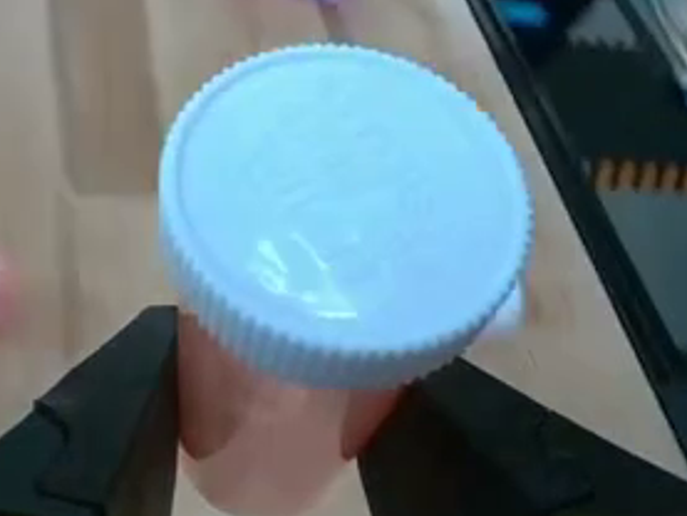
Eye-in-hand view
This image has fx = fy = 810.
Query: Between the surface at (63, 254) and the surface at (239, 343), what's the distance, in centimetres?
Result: The surface at (63, 254) and the surface at (239, 343) are 21.8 centimetres apart.
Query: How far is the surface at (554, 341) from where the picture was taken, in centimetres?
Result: Along the camera's viewing axis, the surface at (554, 341) is 33.2 centimetres out.
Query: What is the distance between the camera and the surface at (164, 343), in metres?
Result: Along the camera's viewing axis, the surface at (164, 343) is 0.090 metres out.
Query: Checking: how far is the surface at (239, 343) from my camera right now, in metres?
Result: The range from the camera to the surface at (239, 343) is 0.061 metres.
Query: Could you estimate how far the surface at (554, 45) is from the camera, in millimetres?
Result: In camera coordinates, the surface at (554, 45) has a depth of 714 millimetres.
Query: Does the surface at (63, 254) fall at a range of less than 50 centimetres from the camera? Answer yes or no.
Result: yes
